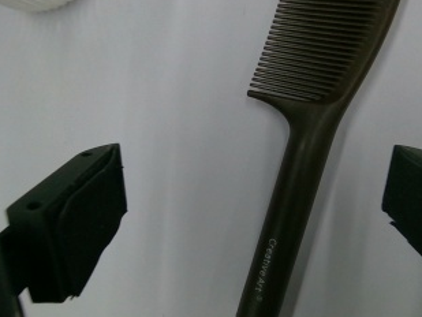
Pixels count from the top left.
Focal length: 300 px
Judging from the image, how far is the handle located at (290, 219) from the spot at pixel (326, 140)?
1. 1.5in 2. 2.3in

1

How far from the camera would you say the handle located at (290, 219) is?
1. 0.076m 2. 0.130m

2

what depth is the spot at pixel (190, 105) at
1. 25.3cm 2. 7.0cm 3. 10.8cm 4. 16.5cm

4

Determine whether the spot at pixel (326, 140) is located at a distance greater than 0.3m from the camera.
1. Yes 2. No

2

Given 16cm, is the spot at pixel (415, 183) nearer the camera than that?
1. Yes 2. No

1

